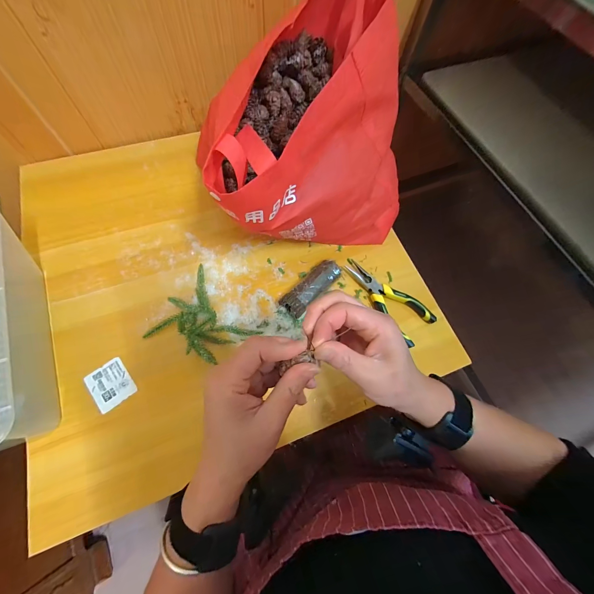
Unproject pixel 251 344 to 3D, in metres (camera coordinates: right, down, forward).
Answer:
(-0.031, 0.032, 0.186)

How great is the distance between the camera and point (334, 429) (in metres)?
0.437

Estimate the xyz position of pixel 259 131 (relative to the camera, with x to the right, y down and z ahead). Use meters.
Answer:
(-0.058, -0.255, 0.425)

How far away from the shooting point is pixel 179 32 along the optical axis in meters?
0.437

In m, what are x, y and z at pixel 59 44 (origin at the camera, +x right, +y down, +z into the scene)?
(-0.341, -0.364, 0.396)

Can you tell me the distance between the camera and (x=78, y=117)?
48.0cm

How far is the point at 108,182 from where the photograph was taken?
50.8 cm

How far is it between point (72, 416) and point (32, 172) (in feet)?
1.509

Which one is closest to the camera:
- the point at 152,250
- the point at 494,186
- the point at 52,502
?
the point at 52,502

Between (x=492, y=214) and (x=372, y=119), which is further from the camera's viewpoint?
(x=492, y=214)

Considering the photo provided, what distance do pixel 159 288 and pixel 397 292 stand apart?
14.89 inches

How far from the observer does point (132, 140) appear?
0.545 metres

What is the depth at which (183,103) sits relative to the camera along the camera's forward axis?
0.526 meters

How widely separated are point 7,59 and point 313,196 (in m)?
0.474

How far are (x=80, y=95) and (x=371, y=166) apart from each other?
19.34 inches

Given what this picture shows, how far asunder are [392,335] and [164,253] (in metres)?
0.391

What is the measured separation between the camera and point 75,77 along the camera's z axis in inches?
17.11

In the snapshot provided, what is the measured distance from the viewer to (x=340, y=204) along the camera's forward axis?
403mm

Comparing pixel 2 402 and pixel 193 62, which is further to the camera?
pixel 193 62

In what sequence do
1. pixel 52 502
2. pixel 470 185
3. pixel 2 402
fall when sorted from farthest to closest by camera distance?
pixel 470 185 > pixel 52 502 > pixel 2 402

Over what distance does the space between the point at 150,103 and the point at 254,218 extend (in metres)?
0.392

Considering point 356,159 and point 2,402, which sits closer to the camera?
point 2,402

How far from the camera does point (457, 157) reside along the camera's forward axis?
0.583 meters
